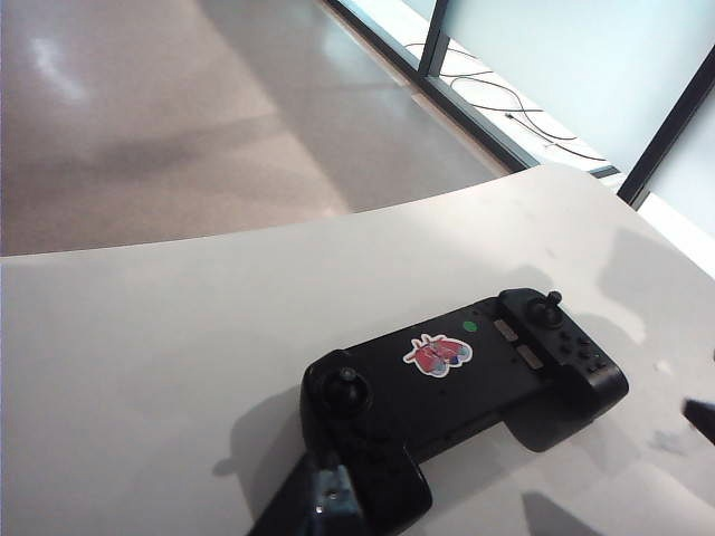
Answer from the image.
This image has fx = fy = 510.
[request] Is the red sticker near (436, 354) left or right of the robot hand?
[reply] right
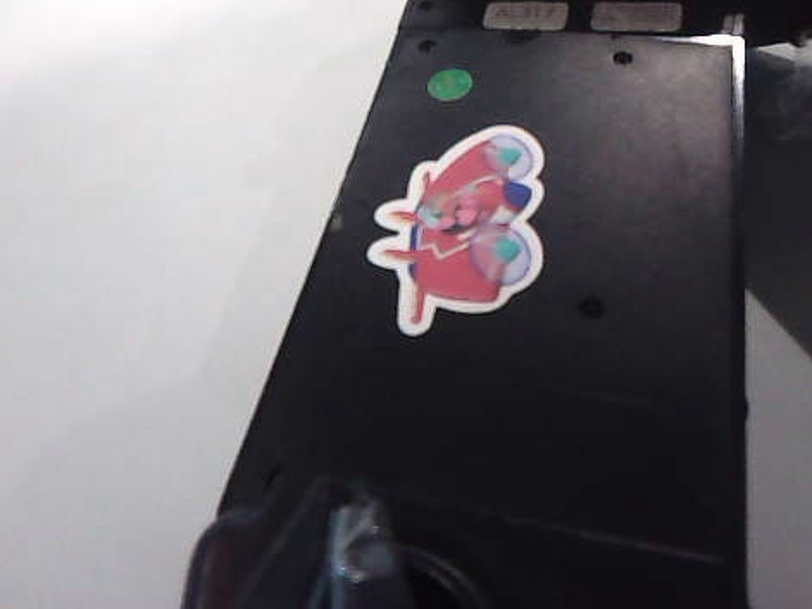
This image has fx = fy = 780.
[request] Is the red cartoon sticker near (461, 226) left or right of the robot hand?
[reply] right
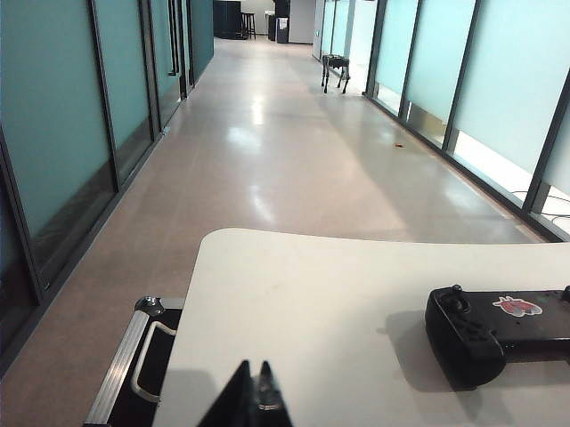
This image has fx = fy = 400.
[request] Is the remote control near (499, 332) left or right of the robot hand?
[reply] right
